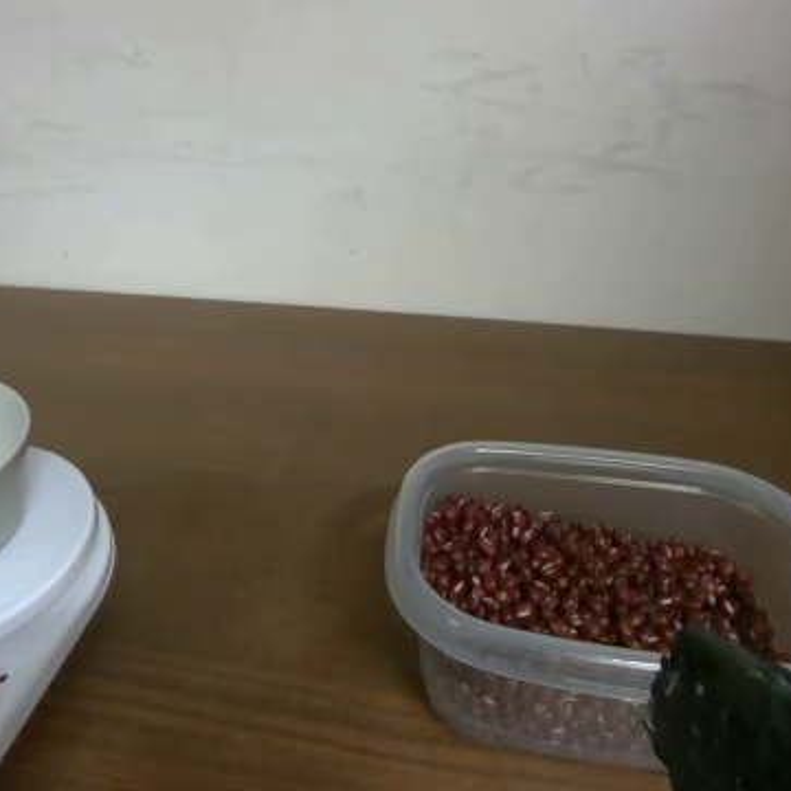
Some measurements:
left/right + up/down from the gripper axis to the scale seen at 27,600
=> left by 11.8 centimeters; down by 11.8 centimeters
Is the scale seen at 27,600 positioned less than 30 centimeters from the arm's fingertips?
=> yes
